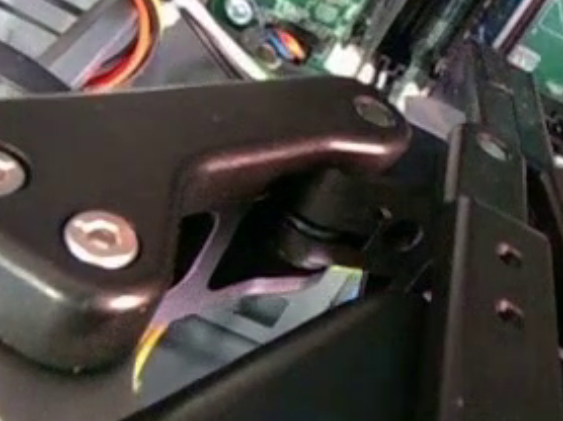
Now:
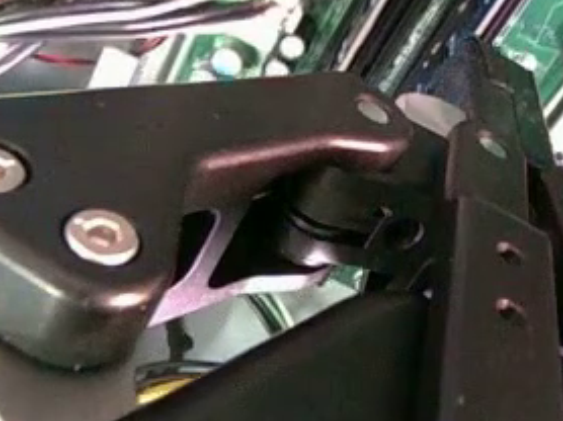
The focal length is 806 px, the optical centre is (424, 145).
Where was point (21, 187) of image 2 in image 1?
on the gripper
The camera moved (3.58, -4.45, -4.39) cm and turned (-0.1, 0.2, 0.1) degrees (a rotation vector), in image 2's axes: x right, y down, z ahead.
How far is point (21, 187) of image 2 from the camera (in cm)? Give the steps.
In image 1: it moves with the camera, so can't triangulate
Estimated depth ~ 7.5 cm
